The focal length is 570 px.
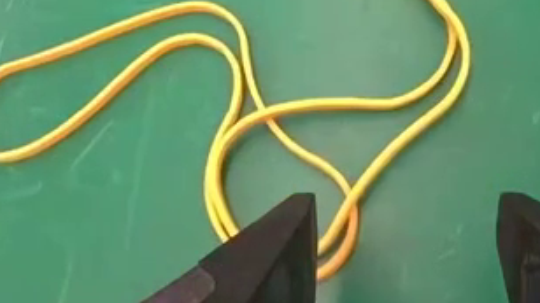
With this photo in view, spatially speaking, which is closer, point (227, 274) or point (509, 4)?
point (227, 274)

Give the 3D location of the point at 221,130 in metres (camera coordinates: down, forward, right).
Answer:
(-0.006, 0.150, -0.012)

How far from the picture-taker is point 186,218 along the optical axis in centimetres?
14.5

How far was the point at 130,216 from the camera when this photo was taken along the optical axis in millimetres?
149

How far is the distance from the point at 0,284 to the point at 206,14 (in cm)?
8.8

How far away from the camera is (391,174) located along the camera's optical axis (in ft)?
0.45

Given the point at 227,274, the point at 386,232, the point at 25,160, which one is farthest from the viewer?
the point at 25,160

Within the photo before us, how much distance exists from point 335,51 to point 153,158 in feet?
0.18

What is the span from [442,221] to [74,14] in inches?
4.93

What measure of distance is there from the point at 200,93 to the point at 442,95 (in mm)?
65

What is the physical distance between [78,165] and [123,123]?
0.02 m

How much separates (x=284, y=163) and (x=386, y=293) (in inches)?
1.59

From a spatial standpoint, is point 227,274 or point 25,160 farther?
point 25,160

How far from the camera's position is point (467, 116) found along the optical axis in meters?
0.14

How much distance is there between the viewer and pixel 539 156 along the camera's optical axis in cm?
12.8

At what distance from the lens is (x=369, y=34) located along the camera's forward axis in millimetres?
152

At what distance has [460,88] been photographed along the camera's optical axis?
0.14 metres

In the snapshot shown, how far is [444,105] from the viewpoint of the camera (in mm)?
137

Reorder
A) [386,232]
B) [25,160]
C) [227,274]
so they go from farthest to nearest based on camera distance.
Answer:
1. [25,160]
2. [386,232]
3. [227,274]

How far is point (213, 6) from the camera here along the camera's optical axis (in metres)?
0.17

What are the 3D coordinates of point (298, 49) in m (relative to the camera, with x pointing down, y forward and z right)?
(-0.028, 0.156, 0.008)

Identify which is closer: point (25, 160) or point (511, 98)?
point (511, 98)

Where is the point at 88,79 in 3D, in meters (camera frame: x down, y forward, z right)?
(-0.021, 0.169, -0.051)
